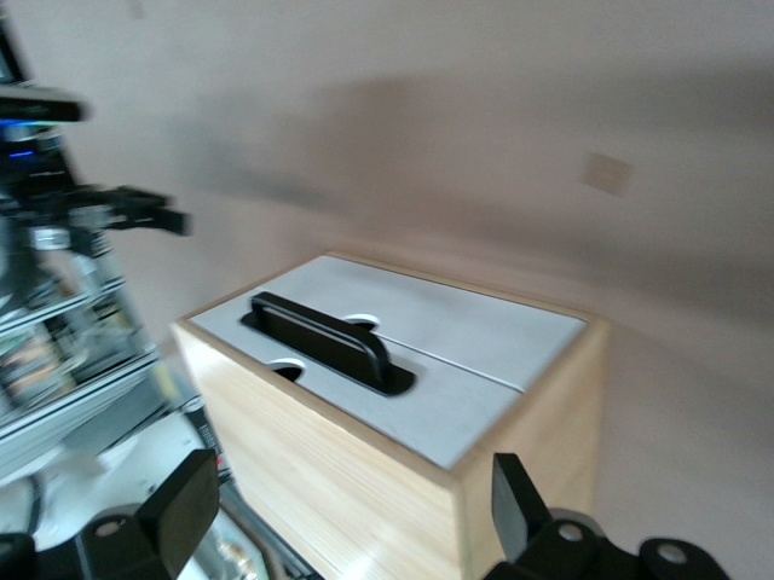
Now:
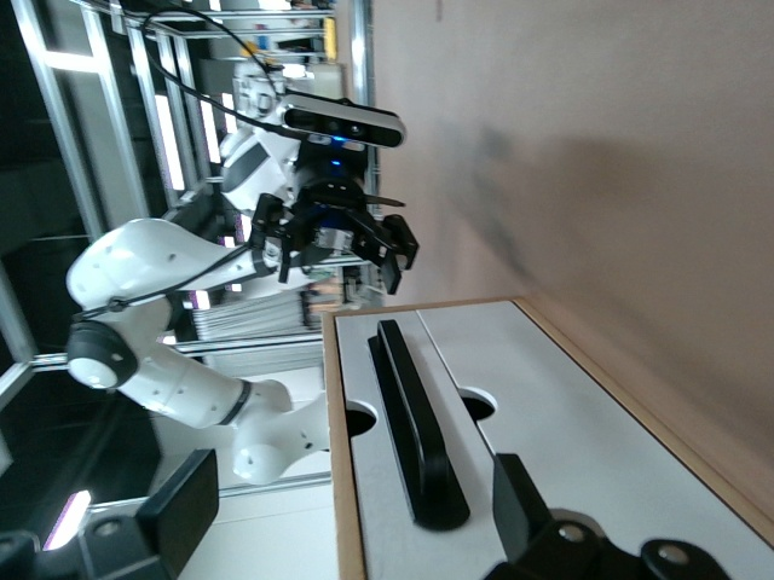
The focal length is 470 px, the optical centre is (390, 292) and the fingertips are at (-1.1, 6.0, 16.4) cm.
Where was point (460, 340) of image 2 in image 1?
[312, 292]
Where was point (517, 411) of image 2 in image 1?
[392, 315]
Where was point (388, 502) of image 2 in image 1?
[360, 398]
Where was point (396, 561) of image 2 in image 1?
[394, 419]
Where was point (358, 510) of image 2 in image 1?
[346, 412]
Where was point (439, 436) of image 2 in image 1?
[374, 336]
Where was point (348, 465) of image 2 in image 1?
[311, 396]
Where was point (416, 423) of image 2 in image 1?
[352, 336]
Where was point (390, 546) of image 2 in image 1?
[384, 415]
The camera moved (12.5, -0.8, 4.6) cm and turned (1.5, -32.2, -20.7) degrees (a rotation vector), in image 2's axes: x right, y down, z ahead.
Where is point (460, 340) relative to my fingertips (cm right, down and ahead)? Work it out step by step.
Same point in image 1: (312, 292)
Lens distortion: small
Corrected for the turn = (312, 292) rotated by (-1.5, 32.2, 20.7) degrees = (584, 326)
Parallax in x = 584 - 460 = 124 px
Pixels from centre = 584 - 390 = 194 px
Depth = (focal length * move right - pixels from centre * move ahead) / parallax = (470 * 12.5 - 194 * 4.6) / 124 = (5875 - 892.4) / 124 = 4982.6 / 124 = 40.2 cm
Right of the camera = (x - centre x) * depth / focal length = (460 - 390) * 40.2 / 470 = 6.0 cm
Down from the camera = (y - centre y) * depth / focal length = (340 - 292) * 40.2 / 470 = 4.1 cm
From the fingertips = (right, down, depth) - fingertips = (6.0, 4.1, 40.2) - (-1.1, 6.0, 16.4) = (7.1, -1.9, 23.8) cm
If I closed now, would that point be between the fingertips? no
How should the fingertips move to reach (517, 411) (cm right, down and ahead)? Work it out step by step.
Same point in image 1: (392, 315)
Lens distortion: small
Corrected for the turn = (392, 315) rotated by (-1.5, 32.2, 20.7) degrees = (669, 386)
Parallax in x = 669 - 517 = 152 px
Pixels from centre = 669 - 390 = 279 px
Depth = (focal length * move right - pixels from centre * move ahead) / parallax = (470 * 12.5 - 279 * 4.6) / 152 = (5875 - 1283.4) / 152 = 4591.6 / 152 = 30.2 cm
Right of the camera = (x - centre x) * depth / focal length = (517 - 390) * 30.2 / 470 = 8.2 cm
Down from the camera = (y - centre y) * depth / focal length = (411 - 292) * 30.2 / 470 = 7.6 cm
From the fingertips = (right, down, depth) - fingertips = (8.2, 7.6, 30.2) - (-1.1, 6.0, 16.4) = (9.3, 1.6, 13.8) cm
If I closed now, would that point be between the fingertips? no
